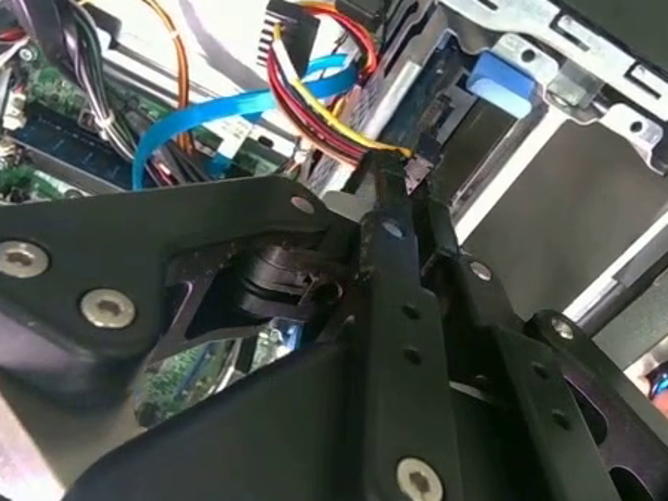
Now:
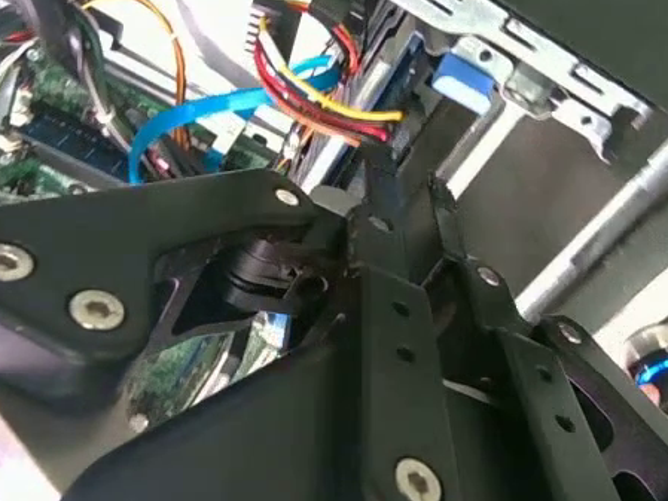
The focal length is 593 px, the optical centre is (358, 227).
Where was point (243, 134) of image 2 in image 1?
[249, 137]
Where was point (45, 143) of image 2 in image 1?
[39, 148]
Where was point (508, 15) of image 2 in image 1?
[559, 10]
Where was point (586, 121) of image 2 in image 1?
[636, 126]
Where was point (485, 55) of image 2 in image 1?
[528, 55]
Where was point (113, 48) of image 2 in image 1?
[111, 47]
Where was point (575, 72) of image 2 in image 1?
[630, 73]
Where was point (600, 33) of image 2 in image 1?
[662, 30]
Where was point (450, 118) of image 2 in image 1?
[483, 123]
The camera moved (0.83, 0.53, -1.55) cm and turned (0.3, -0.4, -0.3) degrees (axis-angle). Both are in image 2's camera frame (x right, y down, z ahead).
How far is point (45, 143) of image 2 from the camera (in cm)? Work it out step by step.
Match in image 1: (39, 148)
Lens distortion: small
With the camera's turn undone = (39, 148) rotated by (-0.3, 0.4, 0.3) degrees = (45, 150)
Disparity in y = 150 - 143 = 7 px, too small to triangulate
Depth ~ 31.1 cm
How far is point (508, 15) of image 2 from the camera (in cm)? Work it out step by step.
Match in image 1: (559, 10)
Lens distortion: small
With the camera's turn undone = (559, 10) rotated by (-0.3, 0.4, 0.3) degrees = (564, 14)
Disparity in x = 564 - 508 = 56 px
Pixels from centre = 564 - 358 = 206 px
Depth = (focal length * move right - pixels from centre * move ahead) / disparity = (593 * 0.83 - 206 * (-1.55)) / 56 = (492.19 - (-319.3)) / 56 = 811.49 / 56 = 14.5 cm
